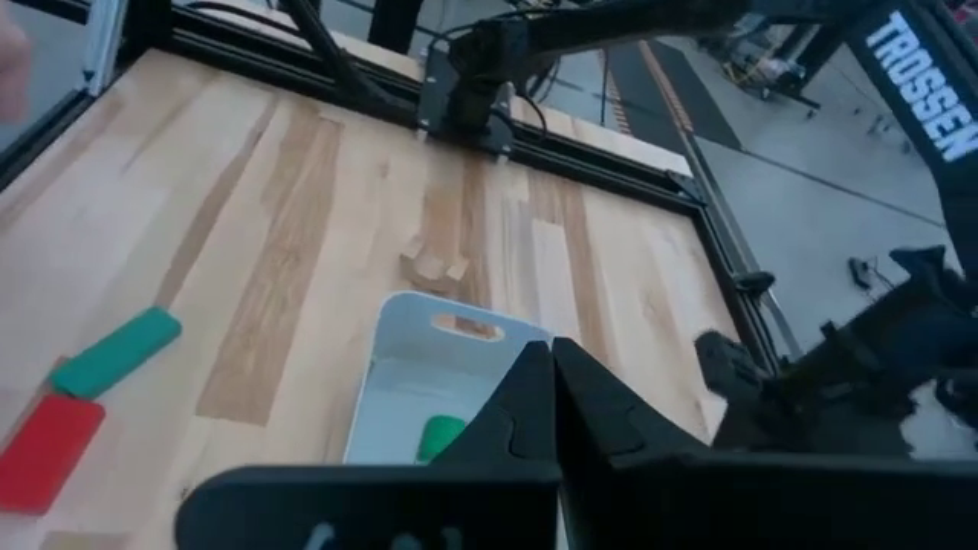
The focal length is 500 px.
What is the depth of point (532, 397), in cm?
7.6
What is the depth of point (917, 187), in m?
4.24
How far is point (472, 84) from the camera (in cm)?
58.9
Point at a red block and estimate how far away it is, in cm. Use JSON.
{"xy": [38, 459], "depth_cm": 27.1}
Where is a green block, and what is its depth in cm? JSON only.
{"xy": [119, 352], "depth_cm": 32.2}
